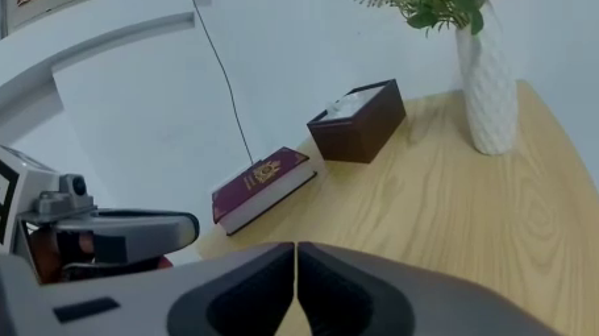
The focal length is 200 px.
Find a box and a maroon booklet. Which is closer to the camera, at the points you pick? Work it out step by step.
Box: at (357, 137), depth ≈ 33.8 cm
Maroon booklet: at (269, 179), depth ≈ 38.8 cm
Depths: 33.8 < 38.8
Answer: box
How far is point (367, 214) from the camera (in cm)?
25.3
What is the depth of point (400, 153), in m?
0.331
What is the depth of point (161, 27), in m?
0.732
